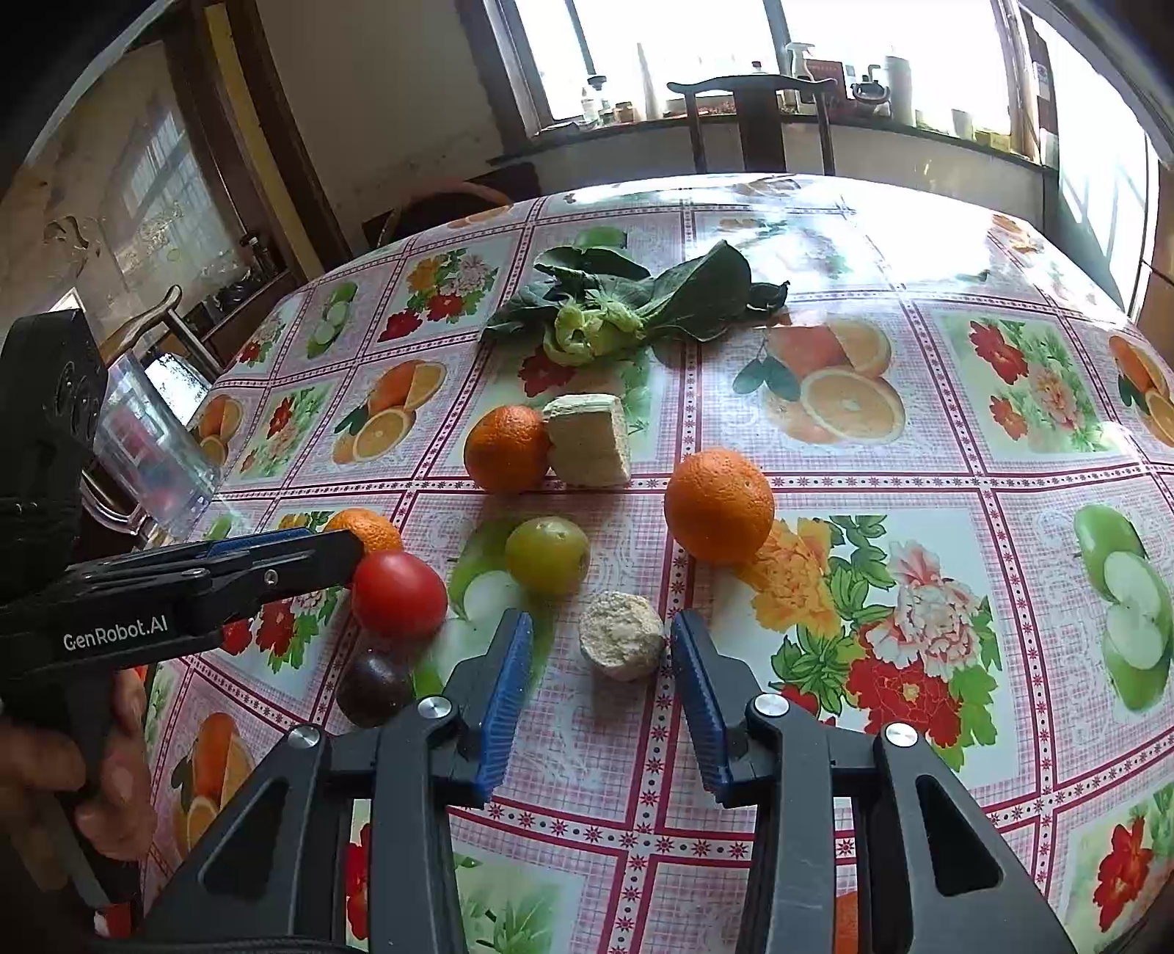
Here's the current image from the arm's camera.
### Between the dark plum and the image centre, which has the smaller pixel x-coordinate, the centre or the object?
the object

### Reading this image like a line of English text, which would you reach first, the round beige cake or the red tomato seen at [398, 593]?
the red tomato

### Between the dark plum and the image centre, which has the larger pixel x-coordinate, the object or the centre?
the centre

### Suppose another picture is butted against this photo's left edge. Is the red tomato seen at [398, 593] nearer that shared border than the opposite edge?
yes

